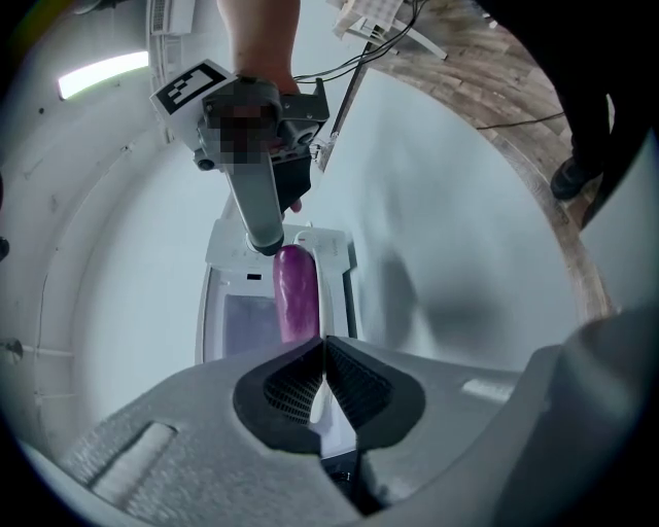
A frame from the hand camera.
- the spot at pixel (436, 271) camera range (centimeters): 13.6
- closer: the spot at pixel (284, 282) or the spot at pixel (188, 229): spot at pixel (284, 282)
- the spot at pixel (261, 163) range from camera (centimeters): 9.1
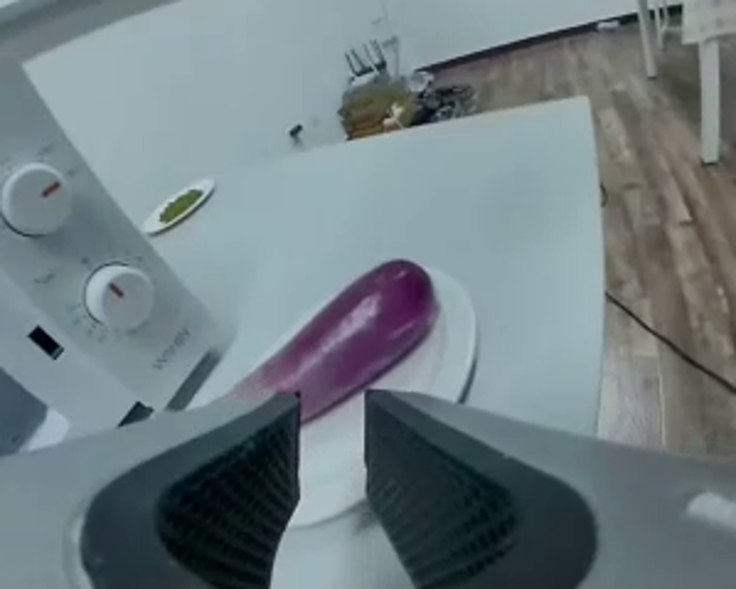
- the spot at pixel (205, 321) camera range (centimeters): 27.3
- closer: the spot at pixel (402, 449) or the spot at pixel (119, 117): spot at pixel (402, 449)
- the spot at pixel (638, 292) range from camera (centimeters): 95.9
